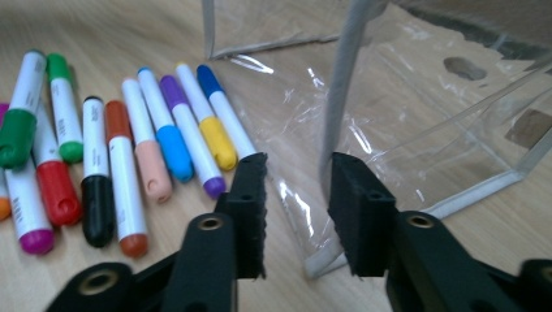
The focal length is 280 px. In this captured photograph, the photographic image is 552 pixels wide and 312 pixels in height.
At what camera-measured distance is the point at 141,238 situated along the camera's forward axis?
161 mm

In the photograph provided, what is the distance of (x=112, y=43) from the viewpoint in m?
0.31

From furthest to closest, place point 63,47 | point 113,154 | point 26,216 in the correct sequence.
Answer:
point 63,47 > point 113,154 > point 26,216

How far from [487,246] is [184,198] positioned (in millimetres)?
208

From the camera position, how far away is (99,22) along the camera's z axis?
334 millimetres

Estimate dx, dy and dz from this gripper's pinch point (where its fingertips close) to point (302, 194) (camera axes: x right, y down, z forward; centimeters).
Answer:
(1.1, 2.1, 9.2)

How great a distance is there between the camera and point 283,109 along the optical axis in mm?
261

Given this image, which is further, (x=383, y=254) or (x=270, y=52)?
(x=270, y=52)

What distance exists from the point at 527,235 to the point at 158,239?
0.824 feet

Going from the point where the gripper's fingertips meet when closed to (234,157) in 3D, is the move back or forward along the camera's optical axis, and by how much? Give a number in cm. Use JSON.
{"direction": "forward", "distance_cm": 9.3}

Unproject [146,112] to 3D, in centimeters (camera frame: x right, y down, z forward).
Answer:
(-10.4, -3.5, 22.8)

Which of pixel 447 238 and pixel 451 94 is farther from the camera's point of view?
pixel 451 94

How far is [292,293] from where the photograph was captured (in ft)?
0.53

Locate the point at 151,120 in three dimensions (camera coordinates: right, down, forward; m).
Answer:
(-0.100, -0.029, 0.229)

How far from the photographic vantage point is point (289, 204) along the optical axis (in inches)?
7.77

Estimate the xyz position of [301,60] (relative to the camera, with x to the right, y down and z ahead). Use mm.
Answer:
(29, -107, 317)

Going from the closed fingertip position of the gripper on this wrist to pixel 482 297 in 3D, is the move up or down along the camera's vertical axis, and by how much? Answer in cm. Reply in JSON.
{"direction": "down", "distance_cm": 1.8}

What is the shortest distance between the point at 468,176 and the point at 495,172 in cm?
2.7

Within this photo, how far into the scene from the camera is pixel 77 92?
252 millimetres

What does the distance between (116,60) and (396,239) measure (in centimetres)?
31.4

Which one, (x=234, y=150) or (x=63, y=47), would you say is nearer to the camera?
(x=234, y=150)

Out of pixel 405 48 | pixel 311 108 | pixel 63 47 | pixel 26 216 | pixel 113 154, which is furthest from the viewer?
pixel 405 48

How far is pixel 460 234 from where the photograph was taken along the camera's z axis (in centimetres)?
19.4

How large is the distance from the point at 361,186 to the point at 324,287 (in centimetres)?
10.9

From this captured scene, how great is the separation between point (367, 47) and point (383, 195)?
1.065 ft

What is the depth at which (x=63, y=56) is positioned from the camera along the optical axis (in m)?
0.26

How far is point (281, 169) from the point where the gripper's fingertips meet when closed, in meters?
0.10
